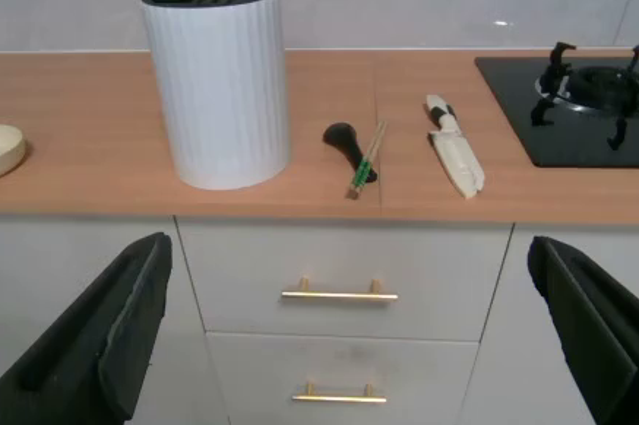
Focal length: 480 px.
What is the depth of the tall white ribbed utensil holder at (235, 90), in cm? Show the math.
Physical span ≈ 12.8 cm
Endpoints: (161, 96), (285, 87)
Apparent span = √((285 - 161)² + (96 - 87)²) = 124 px
Depth = focal length · physical span / apparent span = 480 · 12.8 / 124 = 49.5 cm
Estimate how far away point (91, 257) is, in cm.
59.5
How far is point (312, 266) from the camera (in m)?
0.579
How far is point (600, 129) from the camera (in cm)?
63.9
